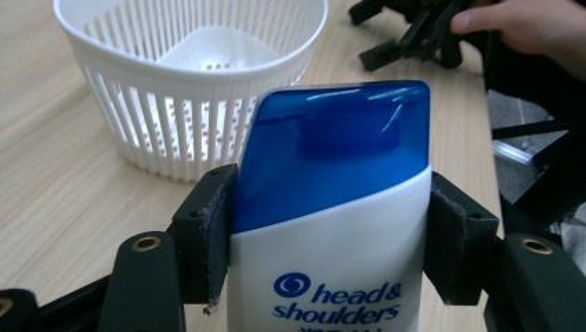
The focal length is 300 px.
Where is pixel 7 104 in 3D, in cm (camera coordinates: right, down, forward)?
(-19.9, -4.3, 20.8)

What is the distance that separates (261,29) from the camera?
0.831ft

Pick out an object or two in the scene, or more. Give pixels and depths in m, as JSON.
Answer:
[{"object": "blue flip cap", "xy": [339, 145], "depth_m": 0.065}]

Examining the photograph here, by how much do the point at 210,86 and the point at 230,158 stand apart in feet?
0.211

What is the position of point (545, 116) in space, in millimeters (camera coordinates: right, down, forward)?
(1406, -275, 1659)

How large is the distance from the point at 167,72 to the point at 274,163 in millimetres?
83

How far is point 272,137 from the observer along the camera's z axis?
0.067 metres

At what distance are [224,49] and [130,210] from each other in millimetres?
164

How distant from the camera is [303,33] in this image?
0.218 meters

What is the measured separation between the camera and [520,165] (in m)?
1.404

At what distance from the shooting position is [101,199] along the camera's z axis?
0.612 ft

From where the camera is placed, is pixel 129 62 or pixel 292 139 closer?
pixel 292 139

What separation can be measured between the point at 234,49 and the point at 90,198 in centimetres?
17.0

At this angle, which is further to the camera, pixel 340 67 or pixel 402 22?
pixel 402 22

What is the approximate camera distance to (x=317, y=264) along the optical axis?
2.75 inches

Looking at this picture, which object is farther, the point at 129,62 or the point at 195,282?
the point at 129,62

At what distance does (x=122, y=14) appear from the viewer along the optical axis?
0.170 meters

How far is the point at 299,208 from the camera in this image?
68 millimetres
